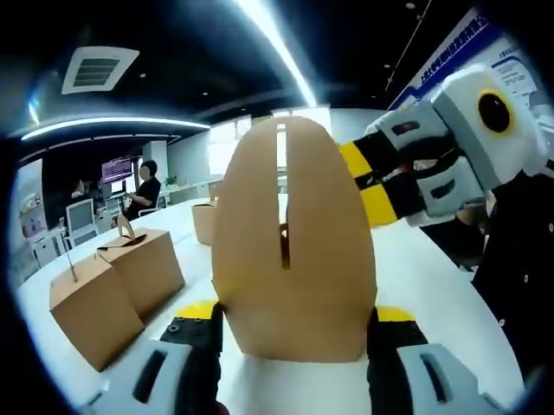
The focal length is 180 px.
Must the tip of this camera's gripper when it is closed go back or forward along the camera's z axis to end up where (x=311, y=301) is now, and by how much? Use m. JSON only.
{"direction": "back", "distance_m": 0.034}

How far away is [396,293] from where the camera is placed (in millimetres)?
179

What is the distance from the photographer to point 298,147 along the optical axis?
7.8 centimetres

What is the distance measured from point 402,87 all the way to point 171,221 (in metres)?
3.82

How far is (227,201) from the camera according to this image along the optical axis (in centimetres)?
8.6

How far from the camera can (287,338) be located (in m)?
0.10

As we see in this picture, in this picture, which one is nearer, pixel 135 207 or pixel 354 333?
pixel 354 333

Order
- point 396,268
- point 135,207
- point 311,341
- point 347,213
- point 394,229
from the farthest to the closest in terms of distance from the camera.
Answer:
point 135,207, point 394,229, point 396,268, point 311,341, point 347,213

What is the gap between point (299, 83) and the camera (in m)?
2.65

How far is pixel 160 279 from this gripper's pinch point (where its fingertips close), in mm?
170

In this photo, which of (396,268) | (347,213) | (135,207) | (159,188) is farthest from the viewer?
(159,188)

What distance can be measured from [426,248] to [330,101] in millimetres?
4825

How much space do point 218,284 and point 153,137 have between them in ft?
19.91

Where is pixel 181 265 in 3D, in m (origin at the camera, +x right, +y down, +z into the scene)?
(-0.192, 0.077, 0.273)

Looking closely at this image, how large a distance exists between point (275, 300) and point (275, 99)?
475.7cm

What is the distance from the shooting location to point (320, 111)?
13.610 feet

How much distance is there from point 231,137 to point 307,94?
2621mm

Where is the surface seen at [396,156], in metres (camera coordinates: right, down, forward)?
(0.061, -0.037, 0.087)

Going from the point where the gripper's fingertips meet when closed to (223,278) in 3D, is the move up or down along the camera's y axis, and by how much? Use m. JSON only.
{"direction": "up", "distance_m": 0.018}

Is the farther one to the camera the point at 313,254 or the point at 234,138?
the point at 234,138

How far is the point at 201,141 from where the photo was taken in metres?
4.82

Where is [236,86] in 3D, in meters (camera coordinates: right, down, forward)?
(-1.089, -2.728, 2.826)

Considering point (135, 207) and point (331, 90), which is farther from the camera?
point (331, 90)

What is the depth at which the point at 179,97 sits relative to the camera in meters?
2.54

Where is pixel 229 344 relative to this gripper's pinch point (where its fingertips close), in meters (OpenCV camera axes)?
(-0.053, 0.061, 0.009)

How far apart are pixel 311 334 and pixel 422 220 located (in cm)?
9.4

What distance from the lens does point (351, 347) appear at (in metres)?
0.10
